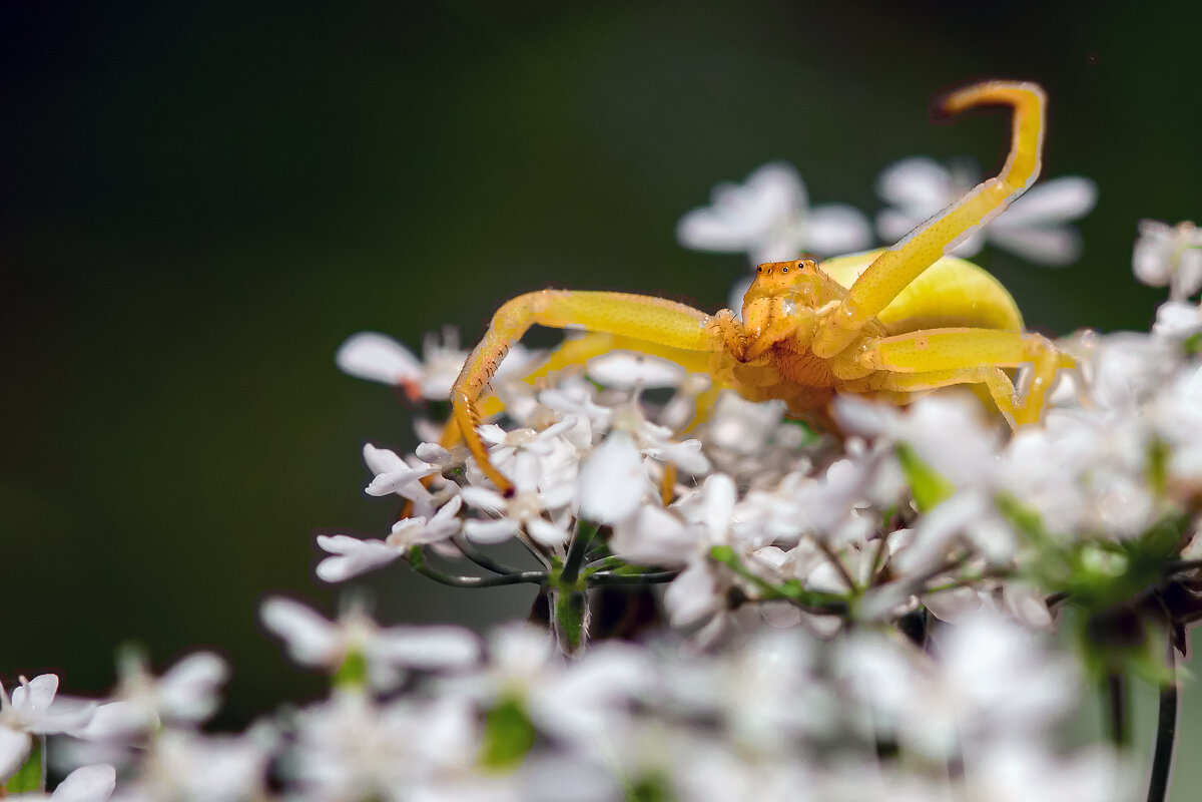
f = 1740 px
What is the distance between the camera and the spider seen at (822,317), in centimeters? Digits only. 3.9
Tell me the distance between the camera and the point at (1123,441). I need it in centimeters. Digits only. 3.0
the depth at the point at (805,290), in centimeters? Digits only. 3.9
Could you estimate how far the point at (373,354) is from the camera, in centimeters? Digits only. 4.2
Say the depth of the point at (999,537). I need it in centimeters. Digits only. 2.9
